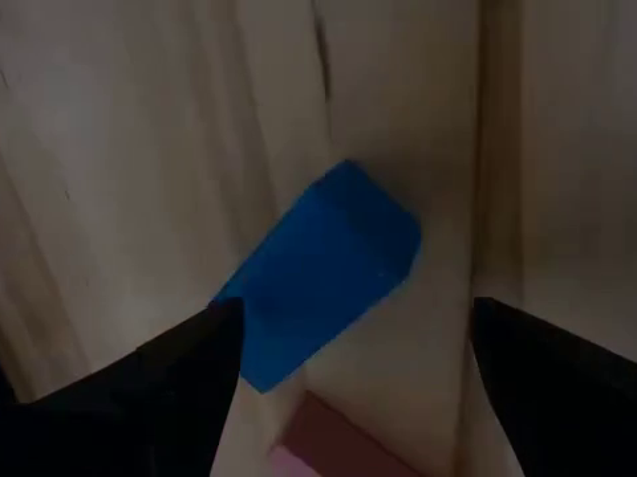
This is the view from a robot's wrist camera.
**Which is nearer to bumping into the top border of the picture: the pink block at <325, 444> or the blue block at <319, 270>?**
The blue block.

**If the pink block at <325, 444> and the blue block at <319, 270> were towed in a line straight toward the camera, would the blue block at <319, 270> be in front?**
Yes.

